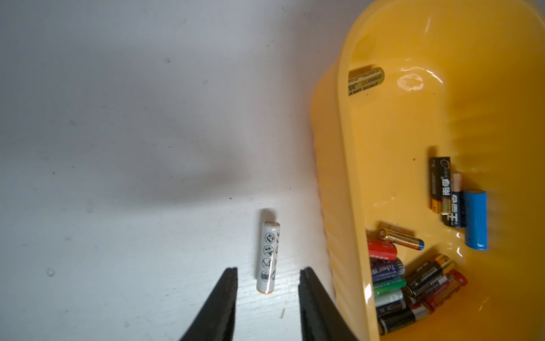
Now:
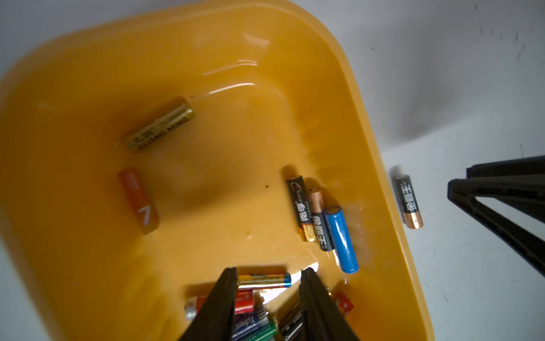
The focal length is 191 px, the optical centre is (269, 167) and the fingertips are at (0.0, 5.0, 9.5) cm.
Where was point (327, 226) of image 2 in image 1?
[463, 205]
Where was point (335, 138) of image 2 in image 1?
[505, 126]
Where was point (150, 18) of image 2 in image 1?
out of view
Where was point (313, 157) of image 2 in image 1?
[457, 143]
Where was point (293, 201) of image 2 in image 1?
[433, 176]
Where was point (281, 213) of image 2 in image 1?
[420, 184]
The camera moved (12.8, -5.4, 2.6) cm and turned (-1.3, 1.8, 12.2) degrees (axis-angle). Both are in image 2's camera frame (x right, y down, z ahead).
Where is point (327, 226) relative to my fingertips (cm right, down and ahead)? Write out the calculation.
Same point in image 1: (463, 205)
Lens distortion: small
With the camera's turn undone = (463, 205) rotated by (1.3, -1.8, -12.2) degrees = (454, 160)
Parallax in x = 454 − 327 = 127 px
Pixels from centre = 454 − 269 = 185 px
Depth = (focal length × move right − pixels from centre × move ahead) ÷ parallax = (191 × 12.8 − 185 × 2.6) ÷ 127 = (2444.8 − 481) ÷ 127 = 1963.8 ÷ 127 = 15.5 cm
Right of the camera ≈ 4.6 cm
Down from the camera ≈ 4.4 cm
Offset = (right, down, depth) − fingertips = (4.6, 4.4, 15.5) − (0.0, 5.0, 9.5) = (4.6, -0.6, 6.0) cm
Between the fingers? no
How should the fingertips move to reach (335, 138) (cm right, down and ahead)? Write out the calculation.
Same point in image 1: (505, 126)
Lens distortion: small
With the camera's turn undone = (505, 126) rotated by (1.3, -1.8, -12.2) degrees = (478, 76)
Parallax in x = 478 − 335 = 143 px
Pixels from centre = 478 − 269 = 209 px
Depth = (focal length × move right − pixels from centre × move ahead) ÷ parallax = (191 × 12.8 − 209 × 2.6) ÷ 143 = (2444.8 − 543.4) ÷ 143 = 1901.4 ÷ 143 = 13.3 cm
Right of the camera = (x − centre x) × depth ÷ focal length = (335 − 269) × 13.3 ÷ 191 = 4.6 cm
Down from the camera = (y − centre y) × depth ÷ focal length = (138 − 167) × 13.3 ÷ 191 = -2.0 cm
Offset = (right, down, depth) − fingertips = (4.6, -2.0, 13.3) − (0.0, 5.0, 9.5) = (4.6, -7.0, 3.8) cm
Between the fingers? no
